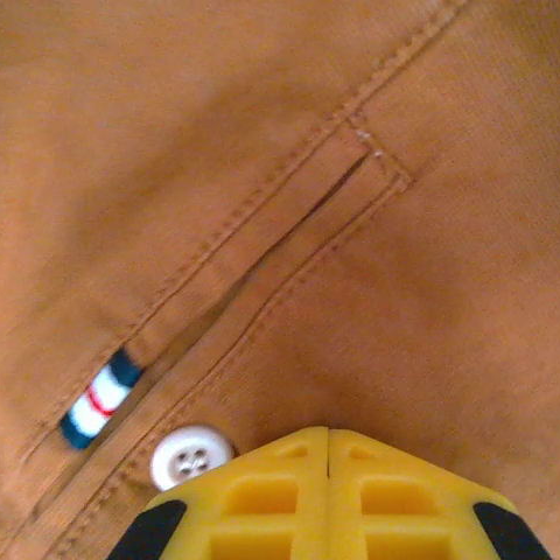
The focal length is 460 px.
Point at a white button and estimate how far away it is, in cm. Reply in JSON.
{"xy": [190, 457], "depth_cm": 9.5}
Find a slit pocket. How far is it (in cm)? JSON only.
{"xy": [298, 221], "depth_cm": 8.7}
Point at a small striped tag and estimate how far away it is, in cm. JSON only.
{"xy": [99, 403], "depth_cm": 9.6}
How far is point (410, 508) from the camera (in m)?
0.07
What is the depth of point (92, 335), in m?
0.09
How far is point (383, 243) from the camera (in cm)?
8.8
